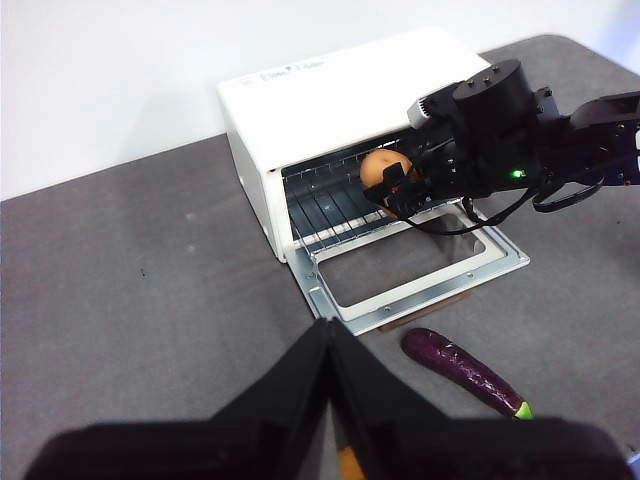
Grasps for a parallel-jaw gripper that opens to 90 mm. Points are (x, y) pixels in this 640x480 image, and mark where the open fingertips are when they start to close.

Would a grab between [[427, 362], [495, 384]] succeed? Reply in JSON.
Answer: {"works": false, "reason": "too_narrow"}

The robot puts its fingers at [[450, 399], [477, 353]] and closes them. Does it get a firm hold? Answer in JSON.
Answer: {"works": true}

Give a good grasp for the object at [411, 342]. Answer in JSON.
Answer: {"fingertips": [[447, 401], [473, 346]]}

